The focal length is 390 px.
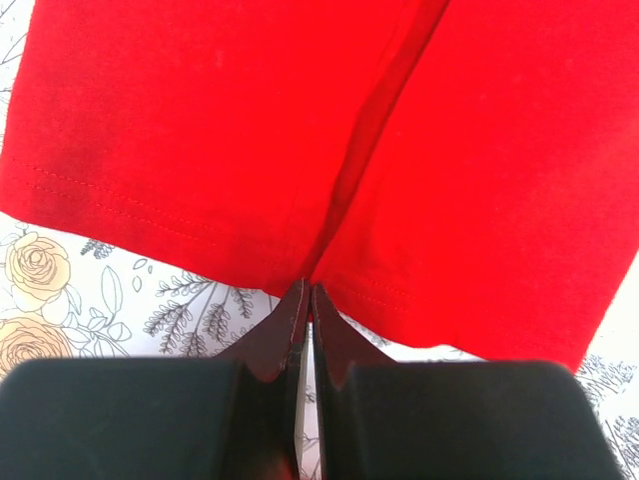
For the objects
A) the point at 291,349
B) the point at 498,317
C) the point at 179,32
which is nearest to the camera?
the point at 291,349

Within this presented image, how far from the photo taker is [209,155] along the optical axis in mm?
147

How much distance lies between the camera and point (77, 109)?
0.466 ft

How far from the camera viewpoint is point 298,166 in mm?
149

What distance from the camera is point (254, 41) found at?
13.8 centimetres

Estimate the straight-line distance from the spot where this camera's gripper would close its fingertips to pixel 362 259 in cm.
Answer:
2.5

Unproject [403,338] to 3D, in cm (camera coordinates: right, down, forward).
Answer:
(3.9, 4.0, 16.3)

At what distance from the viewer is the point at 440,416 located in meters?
0.03

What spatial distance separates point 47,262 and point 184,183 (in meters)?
0.07

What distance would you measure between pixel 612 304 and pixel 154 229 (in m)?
0.20

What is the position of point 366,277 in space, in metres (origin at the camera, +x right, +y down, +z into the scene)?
(0.022, 0.014, 0.157)

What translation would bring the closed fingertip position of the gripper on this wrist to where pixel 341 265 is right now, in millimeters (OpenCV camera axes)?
(13, -9, 7)

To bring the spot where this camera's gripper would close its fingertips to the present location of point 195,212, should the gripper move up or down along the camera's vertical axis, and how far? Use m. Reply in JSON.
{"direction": "up", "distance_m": 0.030}

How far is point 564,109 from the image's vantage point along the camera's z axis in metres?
0.14

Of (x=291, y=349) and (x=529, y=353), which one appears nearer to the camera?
(x=291, y=349)

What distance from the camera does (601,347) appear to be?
0.571ft

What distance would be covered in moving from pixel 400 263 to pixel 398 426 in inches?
5.08

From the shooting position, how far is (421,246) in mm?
154

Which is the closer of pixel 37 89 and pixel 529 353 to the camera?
pixel 37 89

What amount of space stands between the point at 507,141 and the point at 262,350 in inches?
4.78

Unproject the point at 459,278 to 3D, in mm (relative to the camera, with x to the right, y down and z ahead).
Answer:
(60, 14, 158)

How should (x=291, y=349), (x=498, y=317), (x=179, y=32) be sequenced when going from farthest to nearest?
(x=498, y=317), (x=179, y=32), (x=291, y=349)

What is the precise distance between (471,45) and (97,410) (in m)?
0.15

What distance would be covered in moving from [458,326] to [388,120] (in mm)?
88

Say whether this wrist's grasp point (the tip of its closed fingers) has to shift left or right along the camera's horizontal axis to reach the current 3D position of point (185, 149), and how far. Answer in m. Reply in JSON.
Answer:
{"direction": "left", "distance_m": 0.046}

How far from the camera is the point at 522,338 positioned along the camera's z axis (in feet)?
0.54
